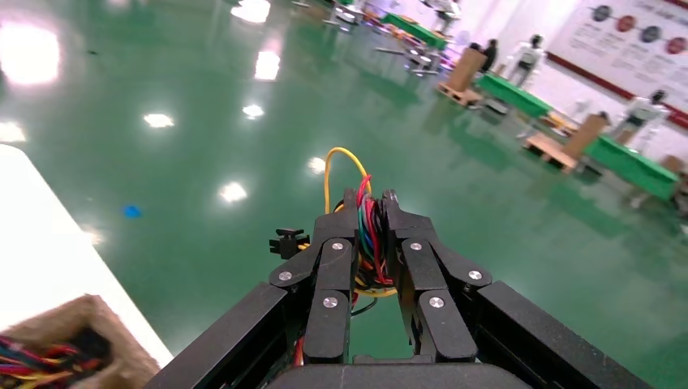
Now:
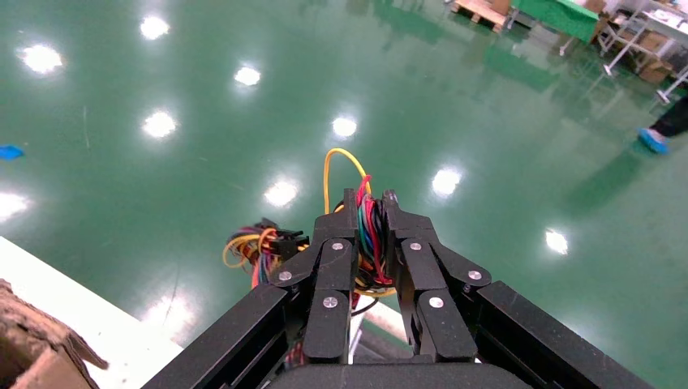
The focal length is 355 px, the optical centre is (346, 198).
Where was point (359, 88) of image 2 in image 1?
[427, 203]
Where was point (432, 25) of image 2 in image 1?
[503, 153]
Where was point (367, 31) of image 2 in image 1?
[441, 150]
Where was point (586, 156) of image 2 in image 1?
[665, 318]
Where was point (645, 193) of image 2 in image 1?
out of view
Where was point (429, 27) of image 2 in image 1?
[500, 155]
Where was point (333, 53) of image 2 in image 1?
[407, 166]
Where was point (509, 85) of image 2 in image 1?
[577, 223]
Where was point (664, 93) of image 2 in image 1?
out of view
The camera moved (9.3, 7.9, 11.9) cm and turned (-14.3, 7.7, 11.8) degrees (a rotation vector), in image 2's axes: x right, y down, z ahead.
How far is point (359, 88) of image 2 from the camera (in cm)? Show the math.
Same point in image 1: (427, 203)
Lens distortion: small
Corrected for the turn = (427, 203) rotated by (14.3, -7.7, -11.8) degrees = (370, 102)
Parallax in y = 102 - 88 = 14 px
Pixels from centre = 102 - 198 = -96 px
Depth = (focal length × move down - pixels from centre × move ahead) / parallax = (355 × 7.9 - (-96) × 11.9) / 14 = (2804.5 - (-1142.4)) / 14 = 3946.9 / 14 = 281.9 cm
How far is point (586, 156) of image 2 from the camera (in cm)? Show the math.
Same point in image 1: (665, 318)
Lens distortion: small
Corrected for the turn = (665, 318) rotated by (14.3, -7.7, -11.8) degrees = (587, 165)
Parallax in y = 165 - 156 = 9 px, too small to triangulate
Depth by eye ≈ 321.0 cm
